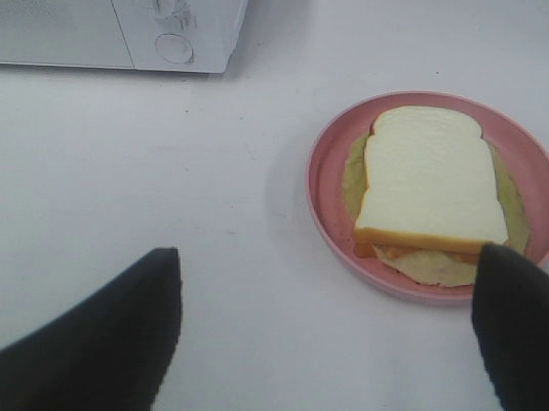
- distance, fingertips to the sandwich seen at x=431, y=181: 28.3 cm
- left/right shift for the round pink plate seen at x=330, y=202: 0.8 cm to the right
